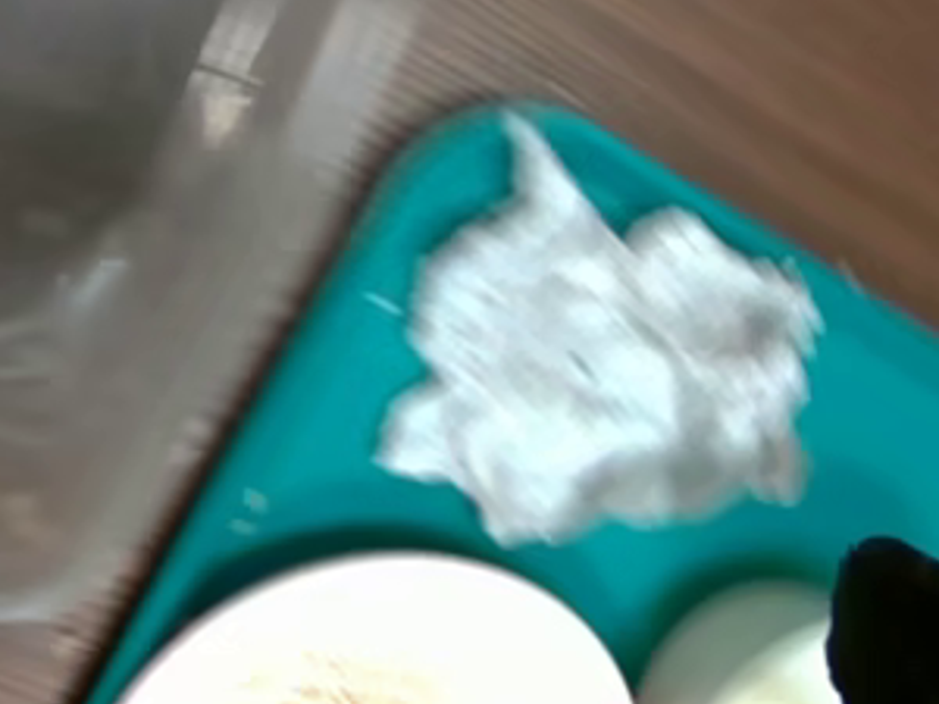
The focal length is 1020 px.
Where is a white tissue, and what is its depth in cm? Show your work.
Location: (605, 405)
Edge pixels: (523, 538), (699, 224)
Span in the image = √((699 − 523)² + (538 − 224)²) = 360 px
Real span ≈ 11.8 cm
Distance from the camera = focal length × real span / span in the image = 1020 × 11.8 / 360 = 33.4 cm
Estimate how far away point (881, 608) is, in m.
0.09
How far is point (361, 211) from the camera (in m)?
0.31
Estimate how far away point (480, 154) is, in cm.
31.0
